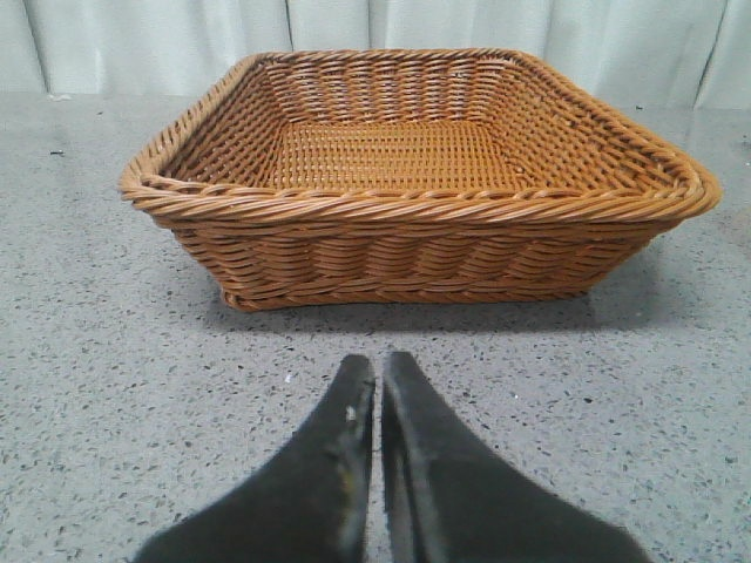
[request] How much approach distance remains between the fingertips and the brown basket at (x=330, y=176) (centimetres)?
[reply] Approximately 28.5 centimetres.
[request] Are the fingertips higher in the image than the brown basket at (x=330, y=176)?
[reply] No.
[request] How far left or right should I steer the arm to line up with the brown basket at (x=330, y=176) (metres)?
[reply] Looks like 0.027 metres left.
